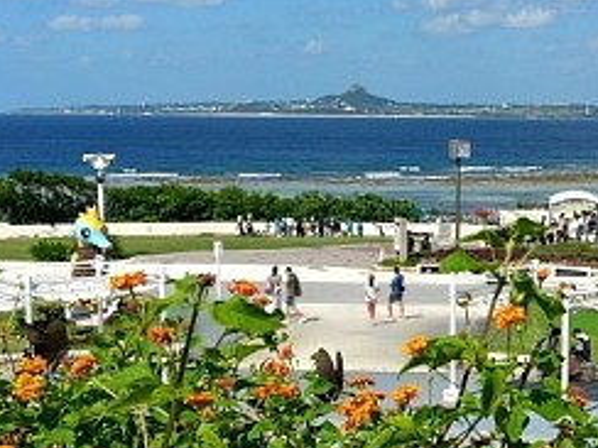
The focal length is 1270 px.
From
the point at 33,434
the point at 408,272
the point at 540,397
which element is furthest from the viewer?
the point at 408,272

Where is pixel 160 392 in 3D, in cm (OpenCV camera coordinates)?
(-22, 27, 206)

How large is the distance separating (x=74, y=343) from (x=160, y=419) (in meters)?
1.33

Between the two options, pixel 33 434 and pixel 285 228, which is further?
pixel 285 228

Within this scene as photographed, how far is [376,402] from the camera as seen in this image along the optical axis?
322cm

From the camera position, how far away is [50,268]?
22849mm

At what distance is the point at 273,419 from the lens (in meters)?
3.43

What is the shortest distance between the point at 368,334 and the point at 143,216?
28641mm

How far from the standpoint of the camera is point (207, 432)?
3005 mm

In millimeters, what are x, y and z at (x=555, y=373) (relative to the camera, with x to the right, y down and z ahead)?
(553, 324, 2702)

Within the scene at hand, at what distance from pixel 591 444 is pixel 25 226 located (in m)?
42.7

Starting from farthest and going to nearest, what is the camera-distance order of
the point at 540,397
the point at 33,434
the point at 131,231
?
the point at 131,231 > the point at 33,434 > the point at 540,397

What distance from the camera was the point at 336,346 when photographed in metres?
19.9

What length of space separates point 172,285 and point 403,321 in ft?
64.6

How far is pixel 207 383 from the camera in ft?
10.8

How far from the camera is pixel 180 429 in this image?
9.77 feet

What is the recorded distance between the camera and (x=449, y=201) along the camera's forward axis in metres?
73.6

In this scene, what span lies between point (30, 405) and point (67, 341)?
46 centimetres

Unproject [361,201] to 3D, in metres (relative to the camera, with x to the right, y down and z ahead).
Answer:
(2.50, -0.87, 50.83)

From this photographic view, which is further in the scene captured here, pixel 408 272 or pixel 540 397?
pixel 408 272

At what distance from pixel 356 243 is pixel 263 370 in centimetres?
3423

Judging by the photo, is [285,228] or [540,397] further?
[285,228]

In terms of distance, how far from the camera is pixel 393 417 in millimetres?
2619
